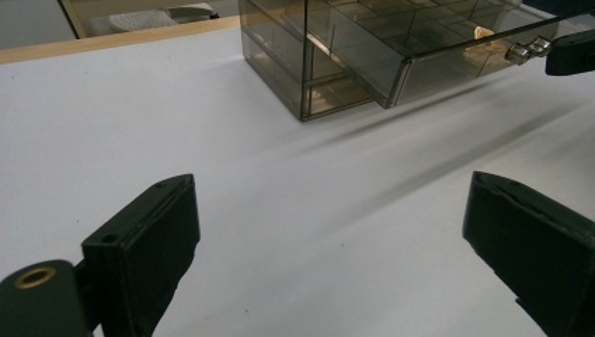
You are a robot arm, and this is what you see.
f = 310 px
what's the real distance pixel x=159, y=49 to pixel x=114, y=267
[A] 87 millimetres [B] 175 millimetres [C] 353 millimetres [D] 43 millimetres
C
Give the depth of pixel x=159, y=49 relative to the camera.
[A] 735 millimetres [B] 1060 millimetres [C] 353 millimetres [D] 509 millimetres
C
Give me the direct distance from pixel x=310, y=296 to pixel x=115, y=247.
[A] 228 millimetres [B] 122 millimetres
B
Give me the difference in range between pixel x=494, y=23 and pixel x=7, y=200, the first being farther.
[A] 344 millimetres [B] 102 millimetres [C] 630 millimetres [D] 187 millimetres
B
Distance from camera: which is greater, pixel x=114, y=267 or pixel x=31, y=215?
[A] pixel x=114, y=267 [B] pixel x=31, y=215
B
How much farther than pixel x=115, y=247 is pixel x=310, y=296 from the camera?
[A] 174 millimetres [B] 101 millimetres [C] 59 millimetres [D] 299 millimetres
B
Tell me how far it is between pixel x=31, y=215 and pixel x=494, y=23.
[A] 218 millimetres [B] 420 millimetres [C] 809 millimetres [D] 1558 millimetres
B
